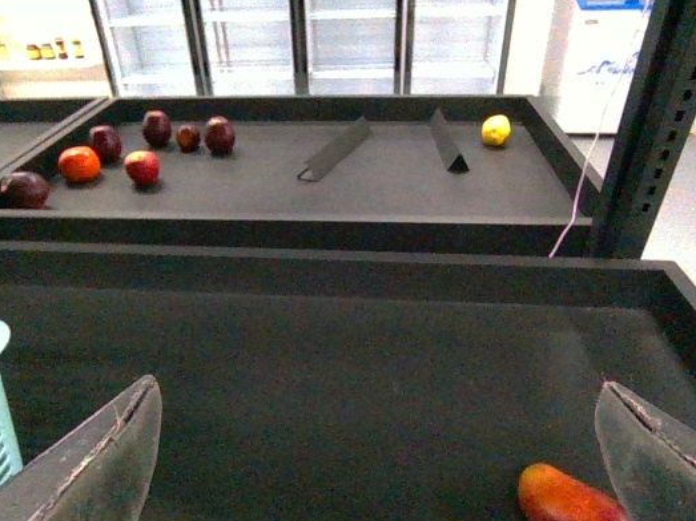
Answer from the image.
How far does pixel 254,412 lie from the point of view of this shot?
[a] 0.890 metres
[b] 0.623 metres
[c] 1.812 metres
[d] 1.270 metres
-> b
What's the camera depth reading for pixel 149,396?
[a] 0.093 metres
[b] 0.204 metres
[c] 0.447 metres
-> a
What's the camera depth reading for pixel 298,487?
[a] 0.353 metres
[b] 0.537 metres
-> b
